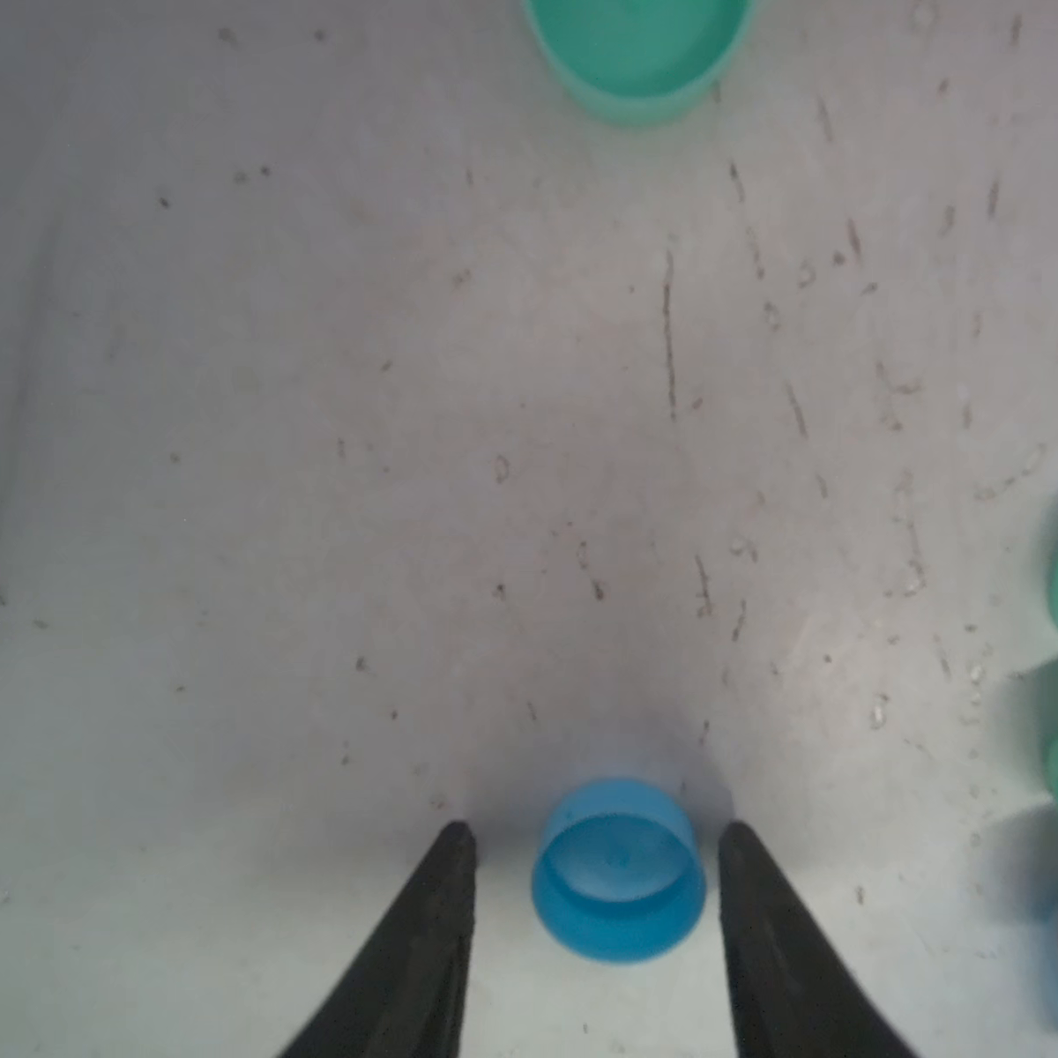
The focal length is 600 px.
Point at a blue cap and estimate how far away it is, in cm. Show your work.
Position in the image: (621, 879)
Edges: (619, 779), (619, 962)
Size in the image = 962 - 779 = 183 px
Real size ≈ 2.8 cm
Depth = focal length × real size / size in the image = 600 × 2.8 / 183 = 9.2 cm
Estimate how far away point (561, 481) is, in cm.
8.4
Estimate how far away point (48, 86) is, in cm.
7.4
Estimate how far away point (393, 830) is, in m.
0.10
